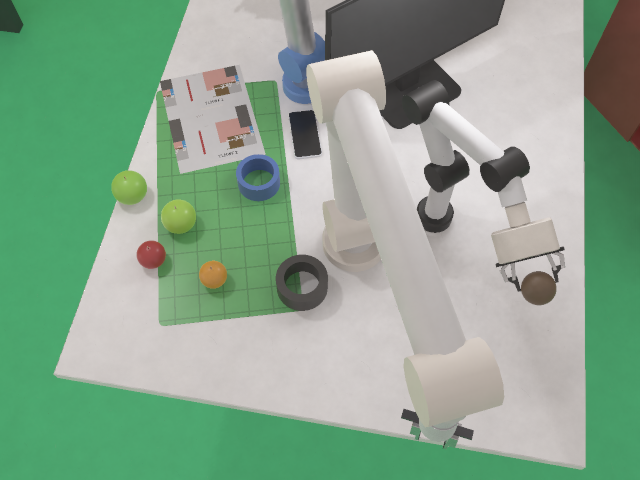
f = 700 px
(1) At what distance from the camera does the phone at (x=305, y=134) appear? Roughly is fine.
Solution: approximately 172 cm
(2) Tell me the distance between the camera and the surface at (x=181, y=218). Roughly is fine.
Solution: approximately 154 cm
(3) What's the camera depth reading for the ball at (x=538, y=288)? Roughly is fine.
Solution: approximately 134 cm
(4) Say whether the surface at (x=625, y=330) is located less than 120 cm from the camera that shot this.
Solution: no
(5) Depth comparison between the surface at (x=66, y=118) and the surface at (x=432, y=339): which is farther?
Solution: the surface at (x=66, y=118)
